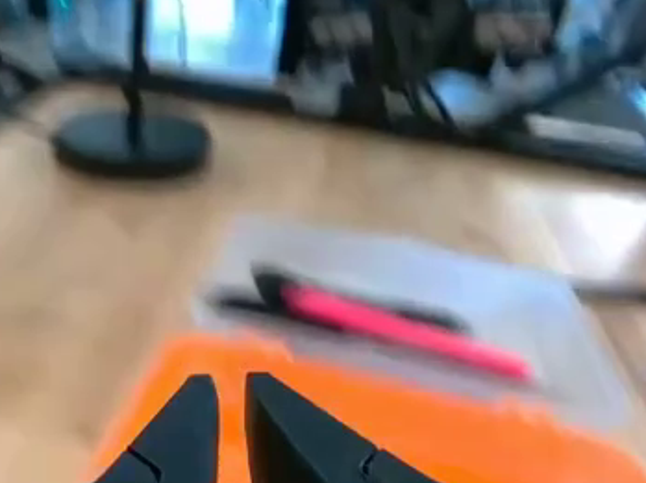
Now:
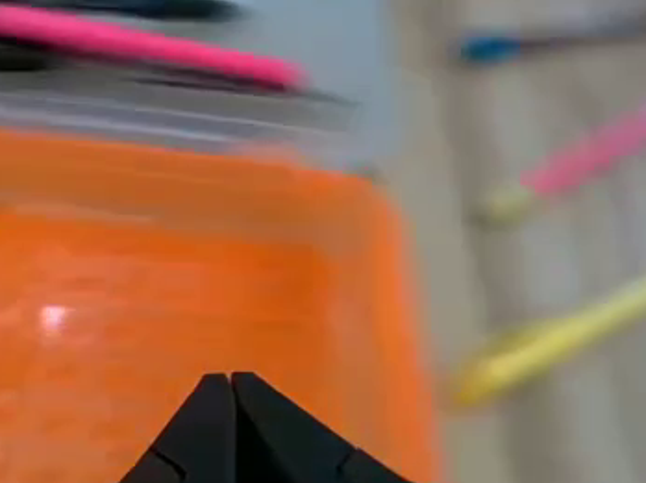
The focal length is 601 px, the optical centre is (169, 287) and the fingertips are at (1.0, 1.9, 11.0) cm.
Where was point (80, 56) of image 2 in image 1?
[366, 331]
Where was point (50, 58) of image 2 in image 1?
[345, 329]
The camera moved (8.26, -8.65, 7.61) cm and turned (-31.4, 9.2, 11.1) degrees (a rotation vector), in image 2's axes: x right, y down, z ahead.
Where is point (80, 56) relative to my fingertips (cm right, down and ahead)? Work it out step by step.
Match in image 1: (366, 331)
Lens distortion: small
Corrected for the turn = (366, 331) rotated by (31.4, -9.2, -11.1) degrees = (252, -50)
Parallax in x = 252 − 80 = 172 px
Pixels from centre = 252 − 169 = 83 px
Depth = (focal length × move right − pixels from centre × move ahead) ÷ parallax = (601 × 8.26 − 83 × 7.61) ÷ 172 = (4964.26 − 631.63) ÷ 172 = 4332.63 ÷ 172 = 25.2 cm
Right of the camera = (x − centre x) × depth ÷ focal length = (80 − 169) × 25.2 ÷ 601 = -3.7 cm
Down from the camera = (y − centre y) × depth ÷ focal length = (56 − 287) × 25.2 ÷ 601 = -9.7 cm
From the fingertips = (right, down, depth) − fingertips = (-3.7, -9.7, 25.2) − (1.0, 1.9, 11.0) = (-4.7, -11.6, 14.2) cm
Would closing now pinch that exact spot? no
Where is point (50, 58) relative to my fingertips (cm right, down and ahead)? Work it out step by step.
Match in image 1: (345, 329)
Lens distortion: small
Corrected for the turn = (345, 329) rotated by (31.4, -9.2, -11.1) degrees = (229, -49)
Parallax in x = 229 − 50 = 179 px
Pixels from centre = 229 − 169 = 60 px
Depth = (focal length × move right − pixels from centre × move ahead) ÷ parallax = (601 × 8.26 − 60 × 7.61) ÷ 179 = (4964.26 − 456.6) ÷ 179 = 4507.66 ÷ 179 = 25.2 cm
Right of the camera = (x − centre x) × depth ÷ focal length = (50 − 169) × 25.2 ÷ 601 = -5.0 cm
Down from the camera = (y − centre y) × depth ÷ focal length = (58 − 287) × 25.2 ÷ 601 = -9.6 cm
From the fingertips = (right, down, depth) − fingertips = (-5.0, -9.6, 25.2) − (1.0, 1.9, 11.0) = (-6.0, -11.5, 14.2) cm
Would closing now pinch that exact spot? no
